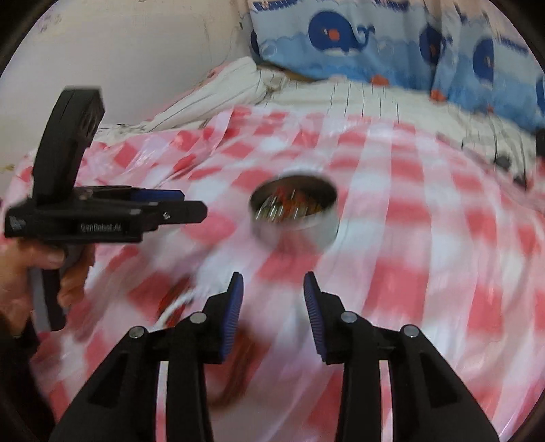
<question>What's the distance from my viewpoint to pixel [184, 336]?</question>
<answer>6.5 centimetres.</answer>
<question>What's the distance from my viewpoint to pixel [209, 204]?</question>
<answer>27.2 centimetres.</answer>
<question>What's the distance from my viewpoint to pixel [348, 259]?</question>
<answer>19.3 centimetres.</answer>
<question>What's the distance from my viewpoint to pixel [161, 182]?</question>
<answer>33.1 centimetres.</answer>
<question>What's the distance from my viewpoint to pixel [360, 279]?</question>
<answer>17.1 centimetres.</answer>
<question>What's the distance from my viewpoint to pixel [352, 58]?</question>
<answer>62.4 centimetres.</answer>
